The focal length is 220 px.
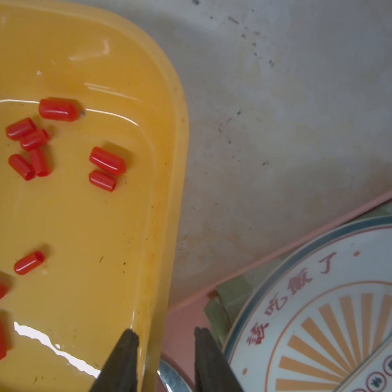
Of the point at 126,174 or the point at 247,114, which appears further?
the point at 247,114

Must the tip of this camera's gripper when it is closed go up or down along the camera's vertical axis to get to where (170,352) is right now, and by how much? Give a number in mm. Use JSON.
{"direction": "down", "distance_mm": 46}

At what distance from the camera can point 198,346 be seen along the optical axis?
3.30 inches

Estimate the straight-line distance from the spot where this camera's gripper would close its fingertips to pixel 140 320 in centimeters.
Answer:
6.5

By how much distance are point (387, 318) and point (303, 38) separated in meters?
0.192

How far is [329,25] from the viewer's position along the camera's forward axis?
192 millimetres

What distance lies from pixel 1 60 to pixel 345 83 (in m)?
0.243

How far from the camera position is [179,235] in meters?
0.159

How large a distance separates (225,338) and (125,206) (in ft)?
0.331

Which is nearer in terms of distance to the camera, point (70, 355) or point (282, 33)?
point (70, 355)

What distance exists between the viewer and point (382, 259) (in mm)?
147

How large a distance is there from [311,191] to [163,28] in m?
0.161

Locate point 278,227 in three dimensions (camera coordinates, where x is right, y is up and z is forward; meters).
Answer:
(0.058, -0.022, 0.170)

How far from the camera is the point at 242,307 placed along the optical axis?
0.405 feet

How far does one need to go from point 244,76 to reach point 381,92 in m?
0.105

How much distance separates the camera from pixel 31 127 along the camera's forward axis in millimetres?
144

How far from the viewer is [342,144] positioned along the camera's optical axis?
0.603ft

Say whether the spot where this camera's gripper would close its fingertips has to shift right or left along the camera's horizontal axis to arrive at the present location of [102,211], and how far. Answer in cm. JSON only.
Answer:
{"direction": "left", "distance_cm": 5.5}

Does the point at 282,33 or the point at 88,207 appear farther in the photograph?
the point at 282,33

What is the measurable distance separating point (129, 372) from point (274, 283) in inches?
3.49

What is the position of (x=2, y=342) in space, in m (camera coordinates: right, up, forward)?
(-0.136, -0.096, 0.133)

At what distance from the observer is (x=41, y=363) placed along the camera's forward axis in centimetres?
13.7

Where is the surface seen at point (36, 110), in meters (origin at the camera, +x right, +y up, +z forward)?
(-0.116, 0.058, 0.149)

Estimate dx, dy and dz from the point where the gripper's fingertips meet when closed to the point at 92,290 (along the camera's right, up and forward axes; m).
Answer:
(-0.062, -0.007, 0.053)

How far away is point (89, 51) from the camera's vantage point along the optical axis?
0.115m
